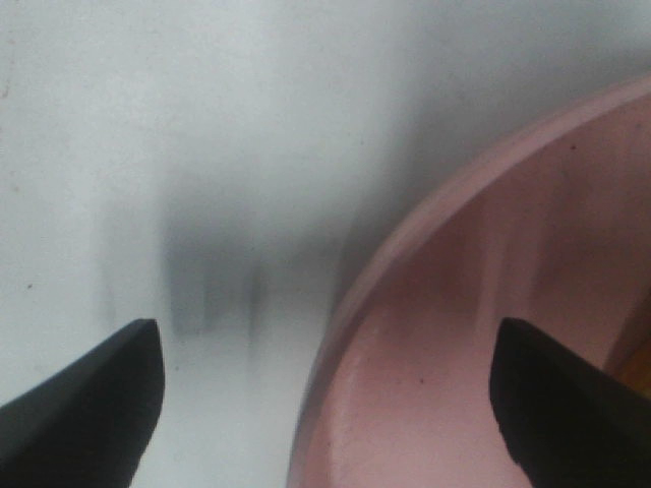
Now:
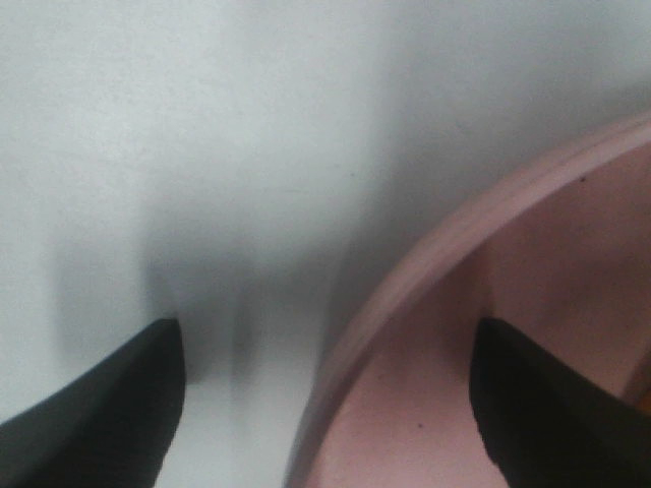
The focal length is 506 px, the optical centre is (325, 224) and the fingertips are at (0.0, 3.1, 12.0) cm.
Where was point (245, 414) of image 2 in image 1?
[262, 357]
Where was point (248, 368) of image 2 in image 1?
[263, 317]
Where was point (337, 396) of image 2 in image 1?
[341, 351]
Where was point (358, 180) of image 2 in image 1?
[367, 148]
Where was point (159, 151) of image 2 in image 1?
[187, 119]
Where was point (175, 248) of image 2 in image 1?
[199, 209]
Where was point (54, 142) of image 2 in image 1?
[94, 108]
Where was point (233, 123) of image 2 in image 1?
[254, 92]
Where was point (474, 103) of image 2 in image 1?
[474, 73]
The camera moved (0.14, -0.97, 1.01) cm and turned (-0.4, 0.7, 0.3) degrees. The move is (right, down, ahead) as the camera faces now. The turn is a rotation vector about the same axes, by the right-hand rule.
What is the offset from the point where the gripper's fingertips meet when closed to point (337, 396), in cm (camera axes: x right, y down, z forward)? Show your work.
Same point in image 1: (341, 351)
Lens distortion: small
Corrected for the turn = (341, 351) rotated by (0.4, -0.7, -0.3) degrees = (335, 347)
Shift in y = 347 - 396 = -49 px
Pixels from centre = 347 - 224 = 123 px
Depth = (focal length * move down - pixels from centre * move ahead) / shift = (506 * (-0.97) - 123 * 1.01) / (-49) = (-490.82 - 124.23) / (-49) = -615.05 / (-49) = 12.6 cm
Right of the camera = (x - centre x) * depth / focal length = (337 - 325) * 12.6 / 506 = 0.3 cm
Down from the camera = (y - centre y) * depth / focal length = (396 - 224) * 12.6 / 506 = 4.3 cm
Offset = (right, down, depth) - fingertips = (0.3, 4.3, 12.6) - (0.0, 3.1, 12.0) = (0.3, 1.2, 0.6) cm
Between the fingers? maybe
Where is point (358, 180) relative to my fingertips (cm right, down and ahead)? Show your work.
Same point in image 1: (367, 148)
Lens distortion: small
Corrected for the turn = (367, 148) rotated by (0.4, -0.7, -0.3) degrees = (360, 144)
Shift in y = 144 - 180 = -36 px
Pixels from centre = 144 - 224 = -80 px
Depth = (focal length * move down - pixels from centre * move ahead) / shift = (506 * (-0.97) - (-80) * 1.01) / (-36) = (-490.82 - (-80.8)) / (-36) = -410.02 / (-36) = 11.4 cm
Right of the camera = (x - centre x) * depth / focal length = (358 - 325) * 11.4 / 506 = 0.7 cm
Down from the camera = (y - centre y) * depth / focal length = (180 - 224) * 11.4 / 506 = -1.0 cm
Offset = (right, down, depth) - fingertips = (0.7, -1.0, 11.4) - (0.0, 3.1, 12.0) = (0.7, -4.1, -0.6) cm
Between the fingers? no
